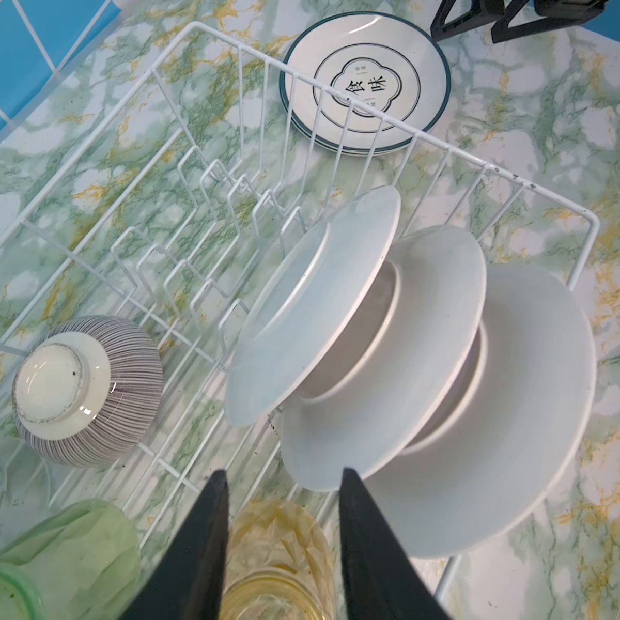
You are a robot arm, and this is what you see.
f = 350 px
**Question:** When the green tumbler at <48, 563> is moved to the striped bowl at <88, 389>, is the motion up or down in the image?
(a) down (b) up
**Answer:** b

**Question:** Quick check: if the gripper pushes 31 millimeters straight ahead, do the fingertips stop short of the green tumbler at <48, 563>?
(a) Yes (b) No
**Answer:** a

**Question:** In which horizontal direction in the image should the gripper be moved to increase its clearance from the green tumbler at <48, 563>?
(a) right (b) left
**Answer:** a

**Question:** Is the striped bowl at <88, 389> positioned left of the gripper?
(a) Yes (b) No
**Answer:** a

